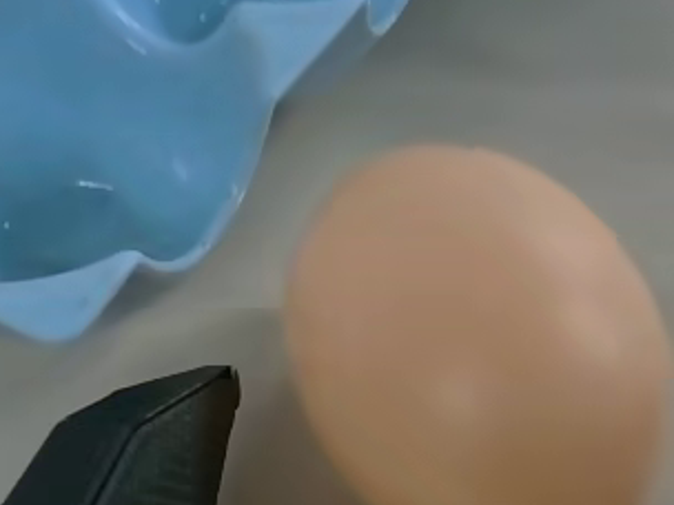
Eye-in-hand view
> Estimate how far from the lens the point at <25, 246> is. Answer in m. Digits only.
0.114
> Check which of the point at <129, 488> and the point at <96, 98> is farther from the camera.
point at <96, 98>
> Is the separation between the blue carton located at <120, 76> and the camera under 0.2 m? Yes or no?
yes
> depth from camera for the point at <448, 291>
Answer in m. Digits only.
0.078
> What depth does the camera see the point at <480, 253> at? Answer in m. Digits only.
0.078
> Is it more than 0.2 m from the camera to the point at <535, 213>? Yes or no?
no
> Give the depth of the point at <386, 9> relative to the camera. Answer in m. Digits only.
0.139
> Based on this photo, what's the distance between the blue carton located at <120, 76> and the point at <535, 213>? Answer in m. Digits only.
0.064
